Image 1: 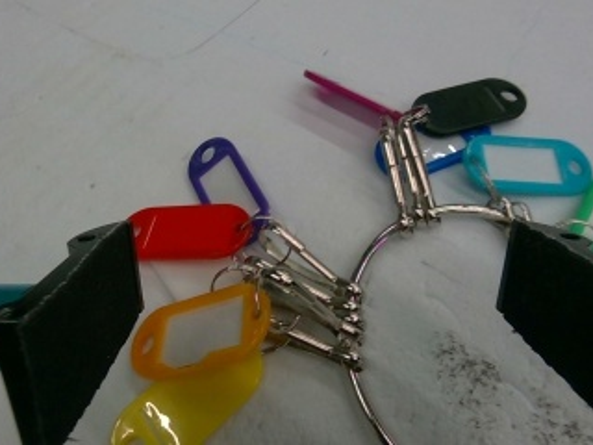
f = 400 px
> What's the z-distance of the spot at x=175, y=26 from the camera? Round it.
20 centimetres
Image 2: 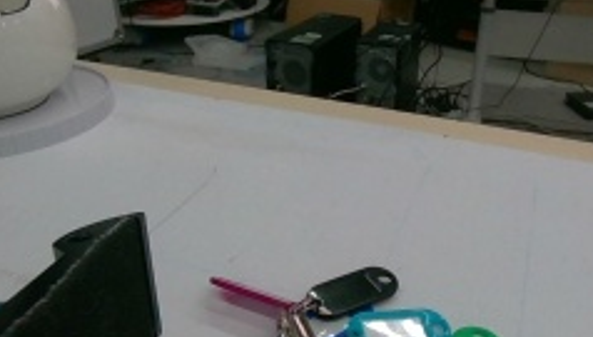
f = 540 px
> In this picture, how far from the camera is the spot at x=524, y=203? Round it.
32 centimetres
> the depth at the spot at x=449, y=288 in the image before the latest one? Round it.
13 centimetres
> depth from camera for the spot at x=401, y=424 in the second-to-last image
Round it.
11 centimetres
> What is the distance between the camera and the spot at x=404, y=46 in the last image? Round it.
174 centimetres
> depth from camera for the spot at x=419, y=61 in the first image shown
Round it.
18 centimetres
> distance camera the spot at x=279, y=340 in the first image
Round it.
12 centimetres
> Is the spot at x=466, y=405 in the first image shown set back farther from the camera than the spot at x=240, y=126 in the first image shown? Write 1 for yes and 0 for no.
0
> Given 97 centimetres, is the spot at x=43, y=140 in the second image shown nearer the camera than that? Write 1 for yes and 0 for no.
1
